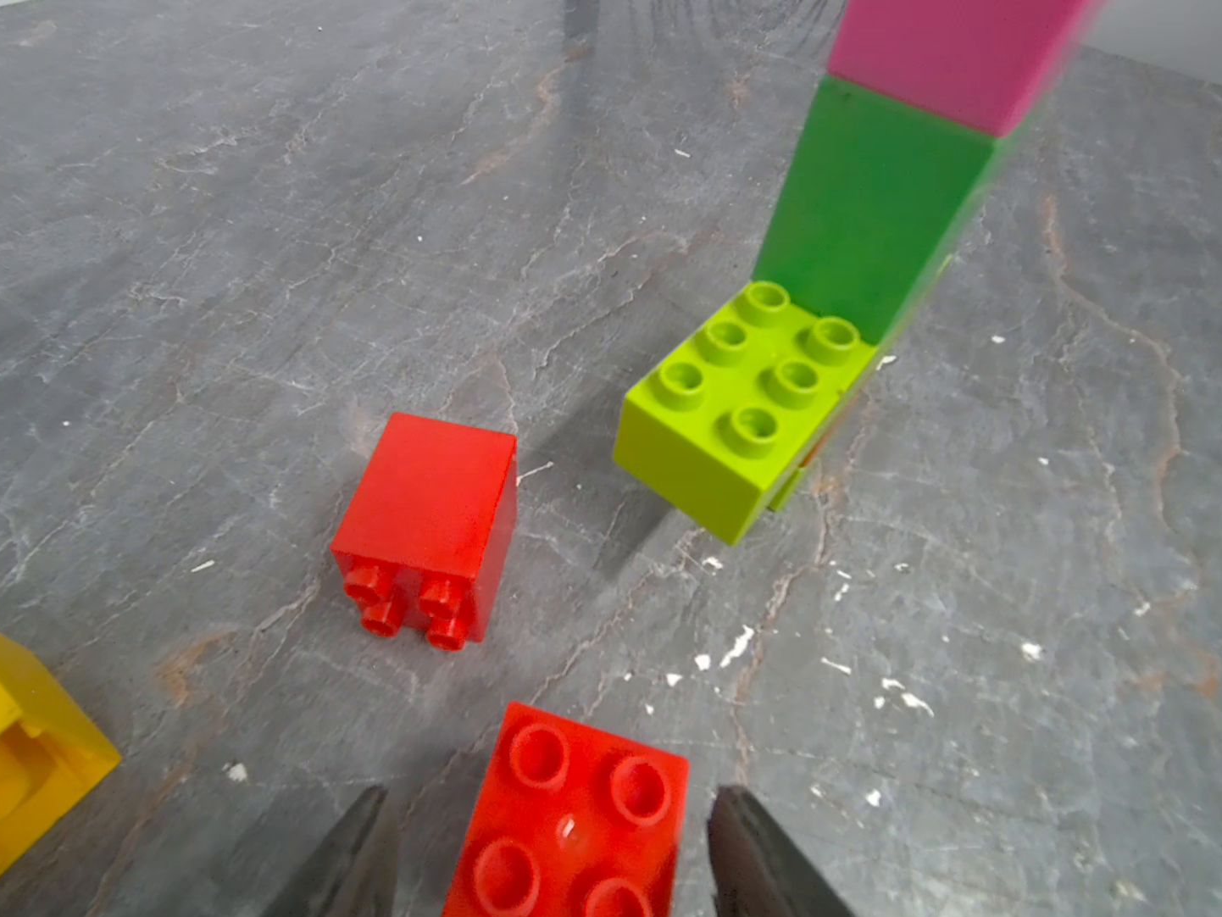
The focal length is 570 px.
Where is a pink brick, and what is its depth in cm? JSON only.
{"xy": [963, 58], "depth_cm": 8.7}
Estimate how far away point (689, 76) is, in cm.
33.6
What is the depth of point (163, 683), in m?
0.133
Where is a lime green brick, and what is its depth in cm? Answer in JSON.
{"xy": [732, 408], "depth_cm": 11.1}
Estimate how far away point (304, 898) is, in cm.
7.1
